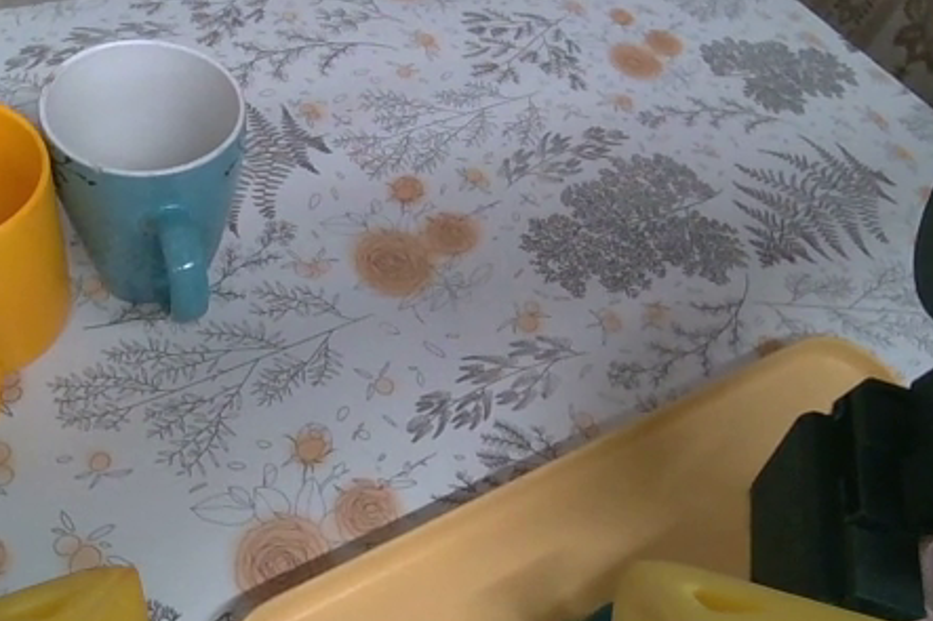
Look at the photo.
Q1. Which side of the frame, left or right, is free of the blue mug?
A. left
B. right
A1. B

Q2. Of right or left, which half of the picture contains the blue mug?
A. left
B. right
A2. A

